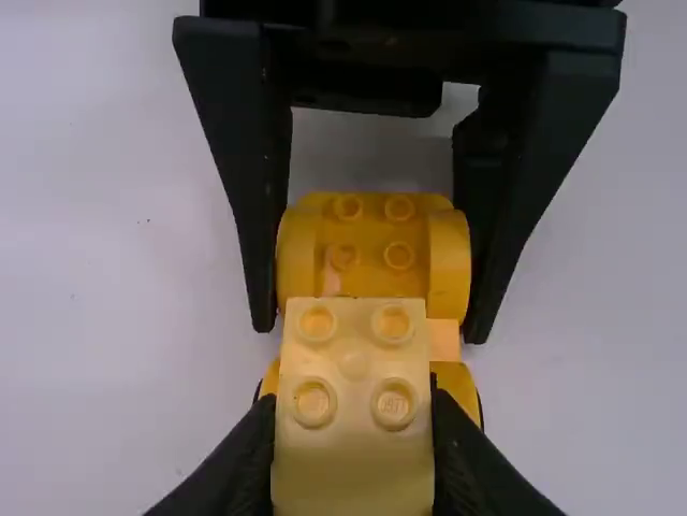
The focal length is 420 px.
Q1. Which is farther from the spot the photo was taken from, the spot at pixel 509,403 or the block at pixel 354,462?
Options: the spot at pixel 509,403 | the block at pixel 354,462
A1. the spot at pixel 509,403

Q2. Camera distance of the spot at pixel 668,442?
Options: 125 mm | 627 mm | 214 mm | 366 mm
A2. 125 mm

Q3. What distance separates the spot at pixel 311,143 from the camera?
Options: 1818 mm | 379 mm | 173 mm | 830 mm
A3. 173 mm

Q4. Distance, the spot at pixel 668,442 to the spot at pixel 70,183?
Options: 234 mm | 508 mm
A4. 234 mm

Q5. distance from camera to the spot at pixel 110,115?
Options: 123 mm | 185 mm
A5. 185 mm

